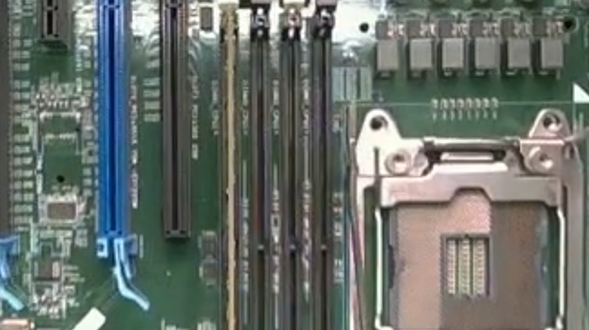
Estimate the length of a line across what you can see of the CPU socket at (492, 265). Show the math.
Actual size ~ 7.5 cm
Endpoints: (350, 265), (582, 265)
Size in the image = 582 - 350 = 232 px
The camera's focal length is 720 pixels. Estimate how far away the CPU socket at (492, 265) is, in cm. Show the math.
Depth = focal length * actual size / size in the image = 720 * 7.5 / 232 = 23.3 cm
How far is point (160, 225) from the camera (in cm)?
24.0
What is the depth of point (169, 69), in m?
0.236
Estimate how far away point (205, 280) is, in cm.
23.9
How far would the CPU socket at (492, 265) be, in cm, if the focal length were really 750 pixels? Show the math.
Depth = focal length * actual size / size in the image = 750 * 7.5 / 232 = 24.2 cm
